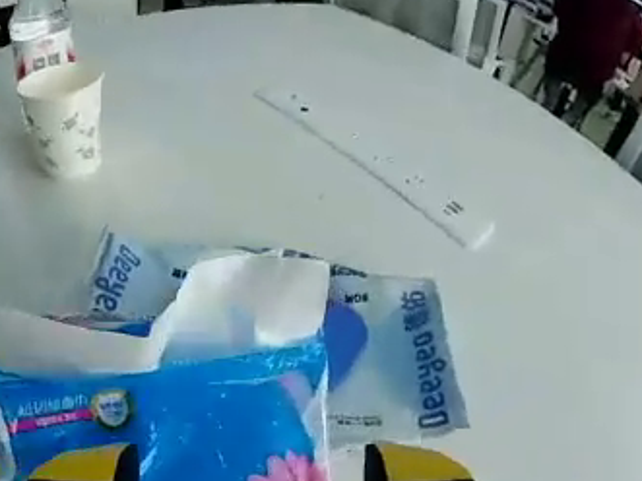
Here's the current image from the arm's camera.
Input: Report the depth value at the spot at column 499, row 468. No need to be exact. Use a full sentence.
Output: The spot at column 499, row 468 appears at a camera distance of 207 millimeters.
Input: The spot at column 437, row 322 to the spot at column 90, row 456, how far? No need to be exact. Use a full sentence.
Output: The spot at column 437, row 322 and the spot at column 90, row 456 sit about 201 millimeters from each other.
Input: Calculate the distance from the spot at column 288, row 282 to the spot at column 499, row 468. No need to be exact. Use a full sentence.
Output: The segment joining the spot at column 288, row 282 and the spot at column 499, row 468 has a length of 186 millimeters.
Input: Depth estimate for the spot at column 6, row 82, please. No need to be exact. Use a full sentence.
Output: The z-distance from the camera to the spot at column 6, row 82 is 418 millimeters.
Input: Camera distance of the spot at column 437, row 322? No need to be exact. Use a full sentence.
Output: Looking through the camera, the spot at column 437, row 322 is about 236 millimeters away.
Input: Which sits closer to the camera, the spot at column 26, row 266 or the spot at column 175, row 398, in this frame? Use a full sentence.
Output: Checking the spot at column 26, row 266 against the spot at column 175, row 398, the one with less depth is the spot at column 175, row 398.
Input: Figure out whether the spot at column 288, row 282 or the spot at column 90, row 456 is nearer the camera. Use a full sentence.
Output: Weighing the spot at column 90, row 456 against the spot at column 288, row 282 for camera distance, the nearer is the spot at column 90, row 456.
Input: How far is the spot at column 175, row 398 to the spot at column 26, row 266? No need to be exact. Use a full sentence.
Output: Measured in 3D, the distance from the spot at column 175, row 398 to the spot at column 26, row 266 is 176 millimeters.
